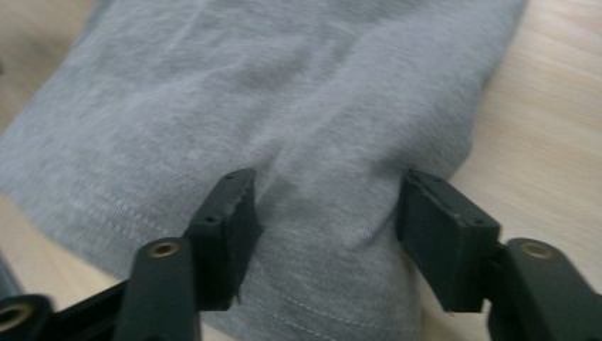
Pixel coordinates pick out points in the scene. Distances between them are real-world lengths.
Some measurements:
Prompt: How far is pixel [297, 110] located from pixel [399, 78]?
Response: 1.7 in

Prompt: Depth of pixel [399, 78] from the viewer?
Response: 4.8 in

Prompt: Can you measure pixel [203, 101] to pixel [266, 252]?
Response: 3.0 in

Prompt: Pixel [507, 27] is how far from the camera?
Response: 5.4 in

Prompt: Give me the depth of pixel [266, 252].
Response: 3.8 in

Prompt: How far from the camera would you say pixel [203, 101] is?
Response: 5.3 in

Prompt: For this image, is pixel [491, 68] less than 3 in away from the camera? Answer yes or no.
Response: no

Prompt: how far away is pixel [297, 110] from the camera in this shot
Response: 5.1 in

